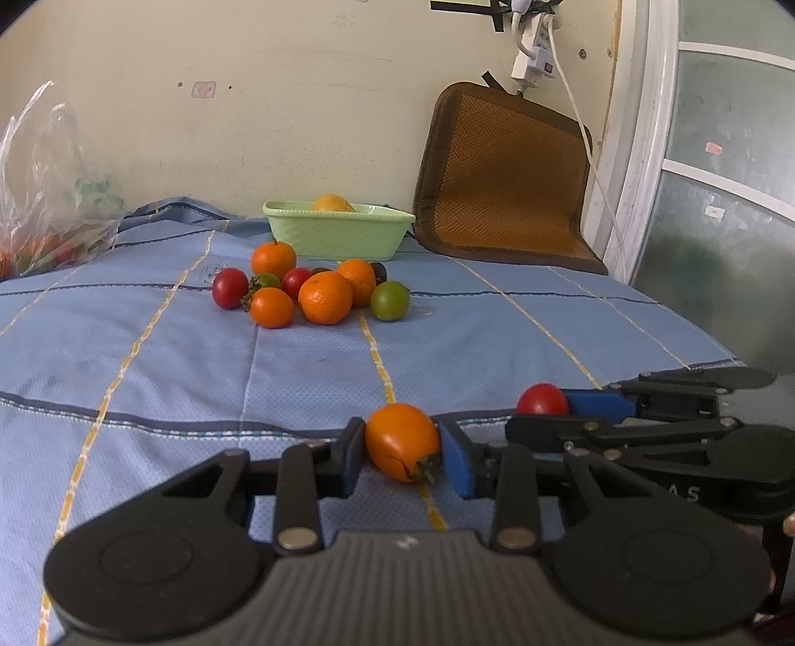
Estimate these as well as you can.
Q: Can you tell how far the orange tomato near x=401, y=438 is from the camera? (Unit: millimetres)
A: About 134mm.
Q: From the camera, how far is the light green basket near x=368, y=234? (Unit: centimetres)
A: I'd estimate 38.4cm.
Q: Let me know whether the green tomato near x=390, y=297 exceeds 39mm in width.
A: no
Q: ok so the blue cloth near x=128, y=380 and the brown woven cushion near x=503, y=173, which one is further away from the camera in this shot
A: The brown woven cushion, I'd say.
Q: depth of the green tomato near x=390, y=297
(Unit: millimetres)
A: Estimated at 262mm.
